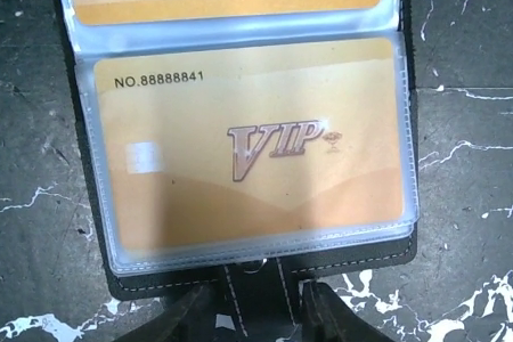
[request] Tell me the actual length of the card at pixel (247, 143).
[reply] Approximately 88 millimetres.
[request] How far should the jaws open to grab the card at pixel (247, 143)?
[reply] About 56 millimetres.
